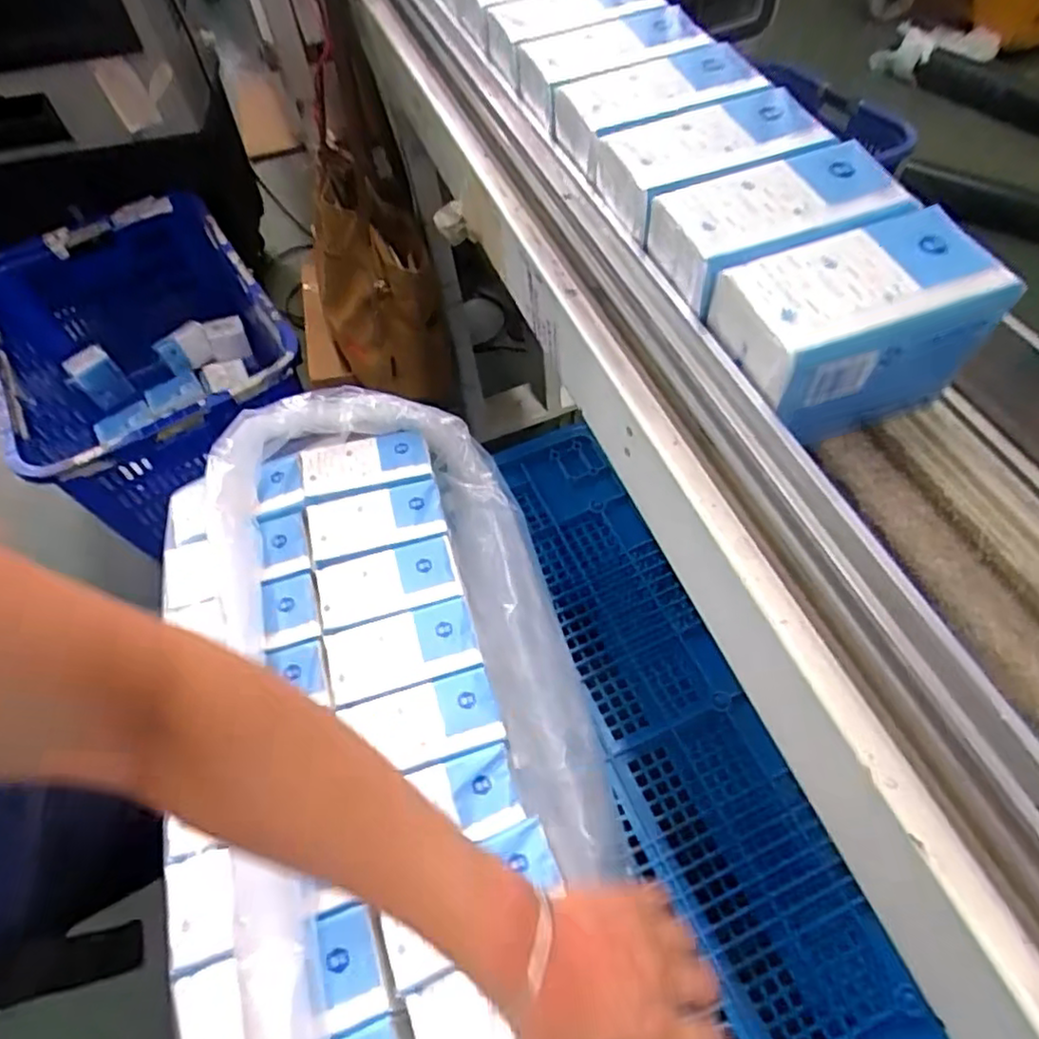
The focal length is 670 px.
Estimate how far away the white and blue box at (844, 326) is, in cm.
34.4
